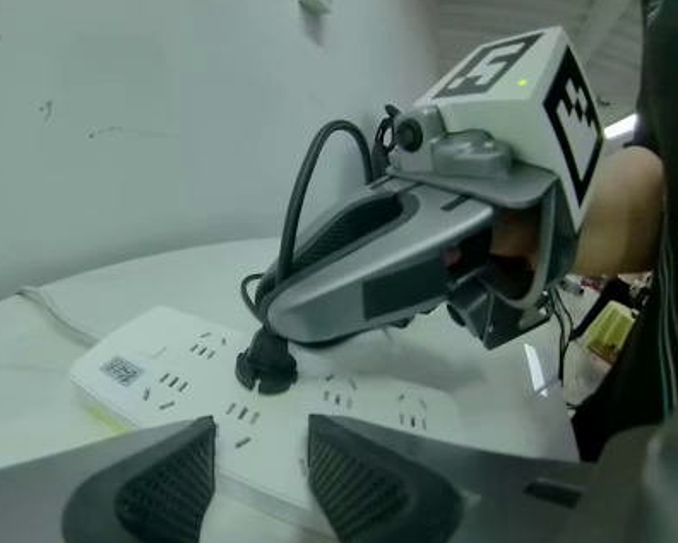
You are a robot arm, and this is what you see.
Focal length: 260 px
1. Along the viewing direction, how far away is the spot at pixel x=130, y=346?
approximately 10.4 centimetres
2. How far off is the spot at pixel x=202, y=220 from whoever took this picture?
approximately 41.0 centimetres
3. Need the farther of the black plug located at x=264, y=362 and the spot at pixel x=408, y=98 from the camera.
the spot at pixel x=408, y=98
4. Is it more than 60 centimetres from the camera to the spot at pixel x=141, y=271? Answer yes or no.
no
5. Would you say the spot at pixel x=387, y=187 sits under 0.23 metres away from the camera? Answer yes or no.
yes
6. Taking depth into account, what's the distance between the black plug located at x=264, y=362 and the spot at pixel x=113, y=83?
approximately 39.0 centimetres
